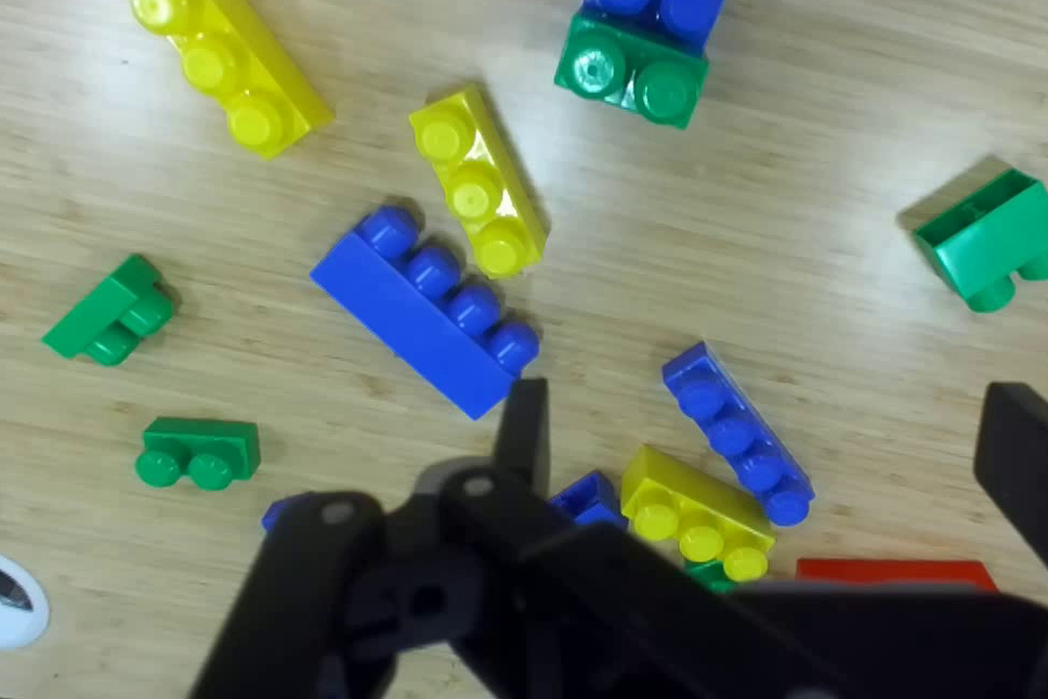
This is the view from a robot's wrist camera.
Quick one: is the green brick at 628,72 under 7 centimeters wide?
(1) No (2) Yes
(2) Yes
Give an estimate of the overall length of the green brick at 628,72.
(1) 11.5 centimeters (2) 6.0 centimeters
(2) 6.0 centimeters
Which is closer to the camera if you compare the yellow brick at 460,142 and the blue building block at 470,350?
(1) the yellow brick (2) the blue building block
(1) the yellow brick
